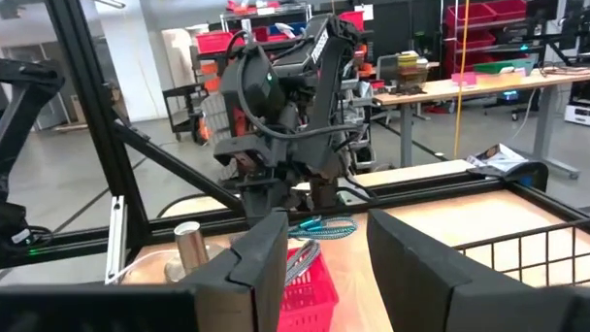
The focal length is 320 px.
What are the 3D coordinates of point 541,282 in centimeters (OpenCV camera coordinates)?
(31.2, 14.8, 39.2)

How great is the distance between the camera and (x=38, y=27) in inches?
151.89

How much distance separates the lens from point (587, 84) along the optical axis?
322.9 centimetres

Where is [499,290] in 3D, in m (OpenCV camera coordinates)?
(0.033, 0.020, 0.050)

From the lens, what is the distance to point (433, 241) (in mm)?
78

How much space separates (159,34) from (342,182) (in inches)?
181.33

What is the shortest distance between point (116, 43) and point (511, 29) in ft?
16.93

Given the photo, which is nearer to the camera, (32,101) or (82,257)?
(32,101)

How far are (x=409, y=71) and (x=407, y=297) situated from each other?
8.761 ft

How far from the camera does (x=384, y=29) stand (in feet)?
14.63

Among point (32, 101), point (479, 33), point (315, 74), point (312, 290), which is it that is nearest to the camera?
point (312, 290)

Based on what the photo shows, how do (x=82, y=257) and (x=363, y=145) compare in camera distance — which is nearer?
(x=82, y=257)

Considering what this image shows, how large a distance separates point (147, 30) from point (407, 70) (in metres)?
3.65

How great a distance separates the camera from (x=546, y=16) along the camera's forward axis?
11.727 feet

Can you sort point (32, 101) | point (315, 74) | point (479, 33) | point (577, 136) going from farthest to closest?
point (479, 33) → point (577, 136) → point (32, 101) → point (315, 74)

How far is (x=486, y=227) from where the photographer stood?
20.07 inches

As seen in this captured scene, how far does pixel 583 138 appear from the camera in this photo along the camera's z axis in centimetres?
298.8

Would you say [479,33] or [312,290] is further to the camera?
[479,33]

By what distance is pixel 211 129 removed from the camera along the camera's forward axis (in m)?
2.67

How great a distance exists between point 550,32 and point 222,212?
4.57m

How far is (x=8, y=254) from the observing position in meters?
0.56

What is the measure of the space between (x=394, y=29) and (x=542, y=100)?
8.247 ft

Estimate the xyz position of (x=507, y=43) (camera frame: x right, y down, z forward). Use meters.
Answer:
(2.631, -1.523, 3.865)
